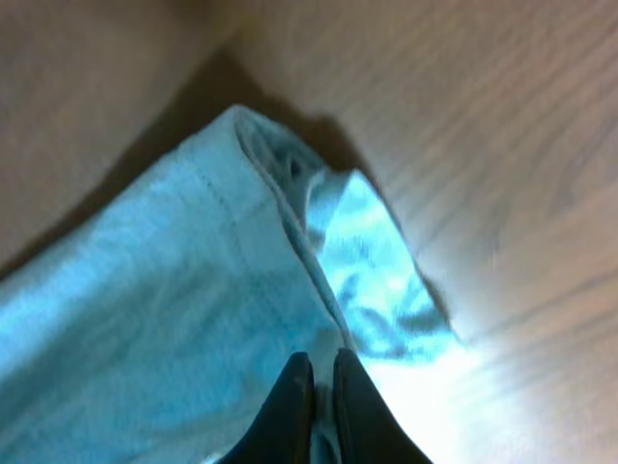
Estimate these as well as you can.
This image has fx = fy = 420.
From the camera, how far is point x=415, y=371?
About 0.211 m from the camera.

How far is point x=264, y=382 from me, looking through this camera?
Somewhere near 0.174 m.

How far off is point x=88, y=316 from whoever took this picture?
The camera is 0.166 m from point x=88, y=316.

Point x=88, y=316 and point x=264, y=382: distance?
The distance is about 0.075 m.

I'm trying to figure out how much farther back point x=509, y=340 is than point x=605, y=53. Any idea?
Roughly 0.063 m farther from the camera.

